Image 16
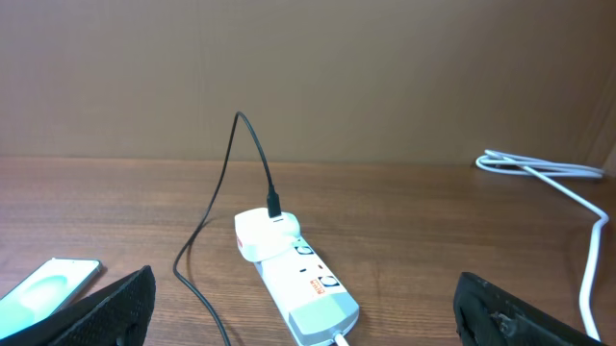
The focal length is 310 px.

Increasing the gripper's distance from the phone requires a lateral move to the right.
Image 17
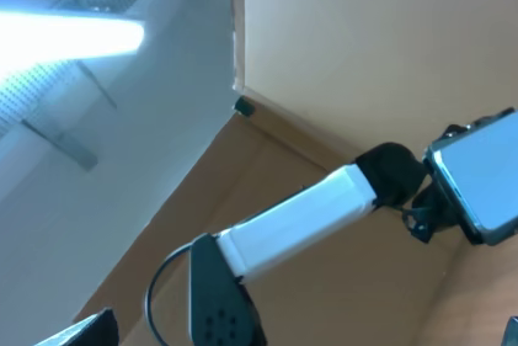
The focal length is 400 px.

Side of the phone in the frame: right.
